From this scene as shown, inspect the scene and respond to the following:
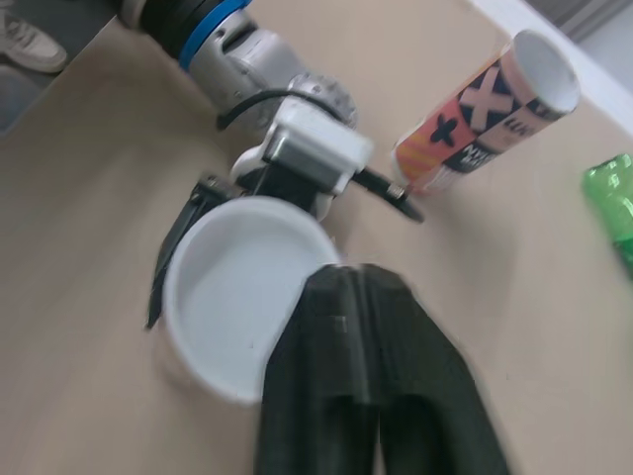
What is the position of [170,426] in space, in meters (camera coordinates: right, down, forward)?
(-0.087, 0.110, 0.228)

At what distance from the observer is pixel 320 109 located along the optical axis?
24.3cm

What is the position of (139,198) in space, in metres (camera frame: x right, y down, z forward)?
(-0.120, -0.029, 0.261)

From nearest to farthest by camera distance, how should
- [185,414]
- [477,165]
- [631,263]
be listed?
1. [185,414]
2. [477,165]
3. [631,263]

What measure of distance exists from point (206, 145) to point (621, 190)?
0.508 meters

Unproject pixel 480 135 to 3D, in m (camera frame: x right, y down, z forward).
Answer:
(0.126, -0.082, 0.297)

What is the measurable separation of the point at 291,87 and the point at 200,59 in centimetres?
6.3

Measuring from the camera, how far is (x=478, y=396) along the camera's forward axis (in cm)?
6.3

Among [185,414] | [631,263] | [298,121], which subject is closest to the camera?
[298,121]

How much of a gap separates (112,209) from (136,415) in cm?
12.8

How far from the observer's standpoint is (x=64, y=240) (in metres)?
0.233

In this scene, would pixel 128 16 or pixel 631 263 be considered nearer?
pixel 128 16

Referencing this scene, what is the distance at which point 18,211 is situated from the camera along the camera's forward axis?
22.8cm

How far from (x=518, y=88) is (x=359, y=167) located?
0.521ft

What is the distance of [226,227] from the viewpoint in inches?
4.76

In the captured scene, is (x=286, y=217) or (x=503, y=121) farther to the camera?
(x=503, y=121)

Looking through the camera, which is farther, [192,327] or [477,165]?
[477,165]

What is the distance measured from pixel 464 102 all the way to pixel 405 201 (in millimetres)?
128

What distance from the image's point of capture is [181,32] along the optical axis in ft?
0.803

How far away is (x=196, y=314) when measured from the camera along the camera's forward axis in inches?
4.52

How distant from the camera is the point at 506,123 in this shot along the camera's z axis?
0.927 feet

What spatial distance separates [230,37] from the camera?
24.3cm

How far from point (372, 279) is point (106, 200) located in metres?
0.232
